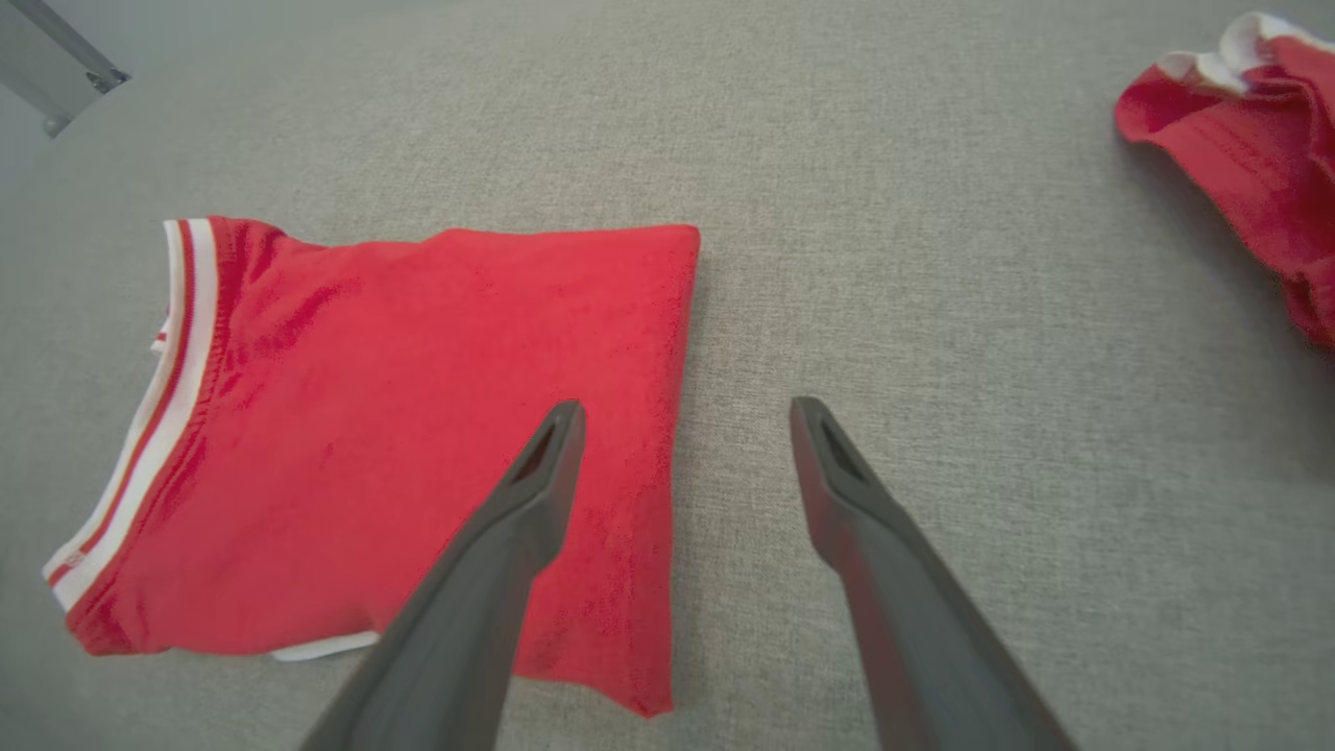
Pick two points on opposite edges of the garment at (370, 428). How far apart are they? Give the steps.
Actual size ≈ 14.4 cm
Edge pixels: (358, 636), (382, 242)
Size in the image = √((382 - 358)² + (636 - 242)²) = 395 px
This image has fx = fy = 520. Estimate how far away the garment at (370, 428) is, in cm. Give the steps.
Distance from the camera = focal length · actual size / size in the image = 520 · 14.4 / 395 = 19.0 cm
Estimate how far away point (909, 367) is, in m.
0.170
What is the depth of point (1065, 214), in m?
0.183
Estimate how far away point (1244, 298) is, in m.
0.159
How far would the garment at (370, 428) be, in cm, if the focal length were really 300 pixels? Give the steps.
Distance from the camera = focal length · actual size / size in the image = 300 · 14.4 / 395 = 10.9 cm
